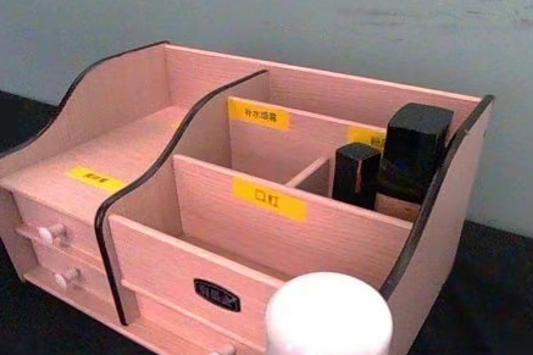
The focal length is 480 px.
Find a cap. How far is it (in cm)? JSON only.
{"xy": [329, 322], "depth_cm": 12.5}
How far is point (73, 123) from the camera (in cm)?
36.0
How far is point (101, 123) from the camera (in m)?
0.381
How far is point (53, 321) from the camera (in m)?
0.330
